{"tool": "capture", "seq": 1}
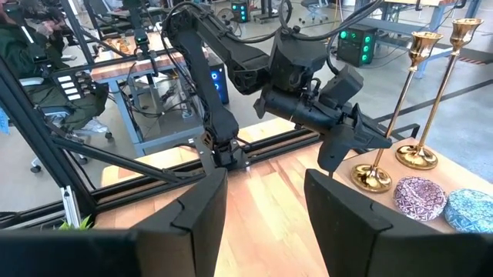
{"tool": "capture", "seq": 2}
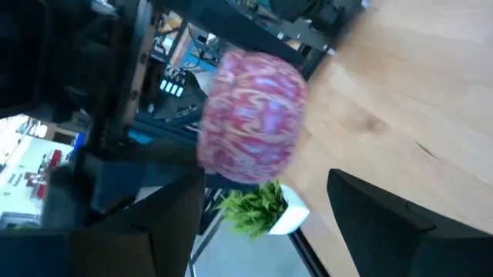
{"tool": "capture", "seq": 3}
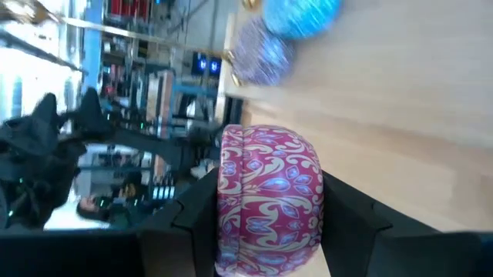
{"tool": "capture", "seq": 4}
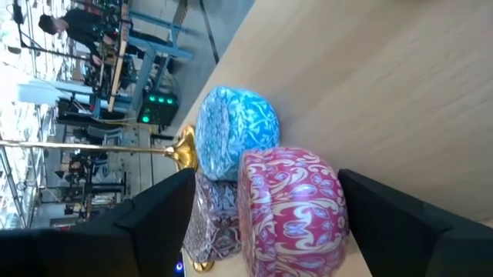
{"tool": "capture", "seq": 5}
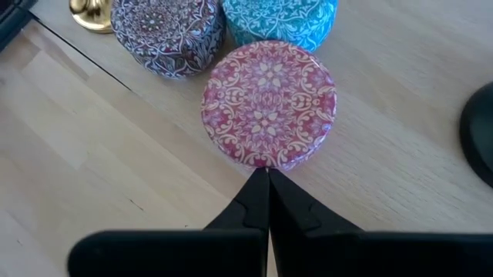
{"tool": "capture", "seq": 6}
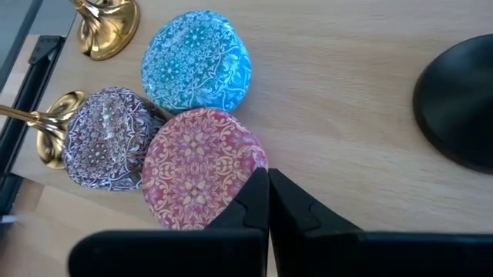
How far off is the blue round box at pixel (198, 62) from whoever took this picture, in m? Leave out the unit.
0.135
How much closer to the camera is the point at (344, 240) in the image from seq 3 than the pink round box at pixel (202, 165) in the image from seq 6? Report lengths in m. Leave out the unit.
0.039
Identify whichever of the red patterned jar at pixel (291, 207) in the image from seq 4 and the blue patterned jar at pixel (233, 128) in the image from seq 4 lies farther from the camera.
blue patterned jar
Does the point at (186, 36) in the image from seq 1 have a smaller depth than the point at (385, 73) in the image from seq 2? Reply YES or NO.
NO
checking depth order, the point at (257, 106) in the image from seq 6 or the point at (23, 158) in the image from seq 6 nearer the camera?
point at (257, 106) in the image from seq 6
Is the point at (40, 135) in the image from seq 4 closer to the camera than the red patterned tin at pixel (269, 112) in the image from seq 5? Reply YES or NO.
NO
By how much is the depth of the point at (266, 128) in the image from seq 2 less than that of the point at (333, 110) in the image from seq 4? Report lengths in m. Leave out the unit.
0.021
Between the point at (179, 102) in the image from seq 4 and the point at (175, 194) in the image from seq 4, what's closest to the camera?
point at (175, 194) in the image from seq 4
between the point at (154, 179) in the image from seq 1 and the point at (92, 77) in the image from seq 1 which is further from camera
point at (92, 77) in the image from seq 1
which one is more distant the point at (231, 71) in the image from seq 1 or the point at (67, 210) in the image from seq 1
point at (67, 210) in the image from seq 1
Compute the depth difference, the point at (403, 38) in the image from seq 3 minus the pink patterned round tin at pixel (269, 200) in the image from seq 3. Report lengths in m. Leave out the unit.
0.063
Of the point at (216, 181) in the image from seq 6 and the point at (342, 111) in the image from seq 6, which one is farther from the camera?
point at (342, 111) in the image from seq 6
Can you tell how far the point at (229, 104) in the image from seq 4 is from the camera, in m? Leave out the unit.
0.147
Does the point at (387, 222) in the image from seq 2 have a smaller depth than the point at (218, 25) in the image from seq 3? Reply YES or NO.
YES
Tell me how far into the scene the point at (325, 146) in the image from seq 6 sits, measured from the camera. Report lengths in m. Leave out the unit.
0.138
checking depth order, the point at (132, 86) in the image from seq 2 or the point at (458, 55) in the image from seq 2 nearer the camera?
point at (132, 86) in the image from seq 2
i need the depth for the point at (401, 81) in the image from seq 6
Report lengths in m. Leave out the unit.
0.133
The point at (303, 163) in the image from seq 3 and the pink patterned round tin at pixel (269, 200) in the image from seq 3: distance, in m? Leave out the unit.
0.019
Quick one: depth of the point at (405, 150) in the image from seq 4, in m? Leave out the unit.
0.100
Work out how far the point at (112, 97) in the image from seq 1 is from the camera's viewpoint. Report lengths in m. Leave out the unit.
1.793
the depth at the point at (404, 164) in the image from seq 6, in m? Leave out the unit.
0.124
